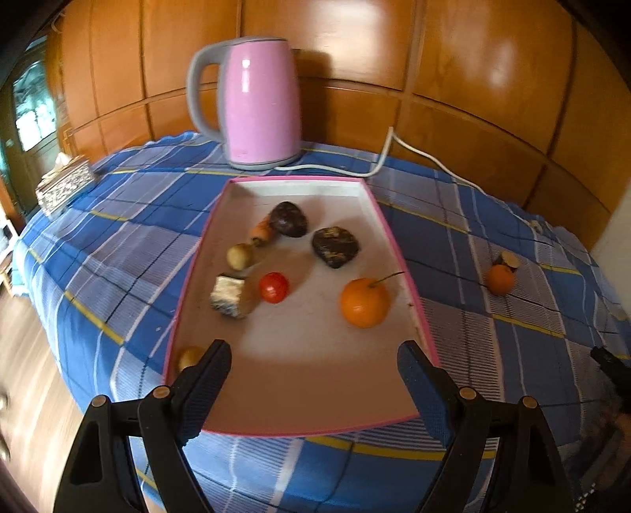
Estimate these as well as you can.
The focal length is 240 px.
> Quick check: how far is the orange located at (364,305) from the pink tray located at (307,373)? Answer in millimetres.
64 mm
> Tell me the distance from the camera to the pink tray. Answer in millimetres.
164 mm
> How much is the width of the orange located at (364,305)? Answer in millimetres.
39 mm
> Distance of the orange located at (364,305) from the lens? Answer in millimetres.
172 mm
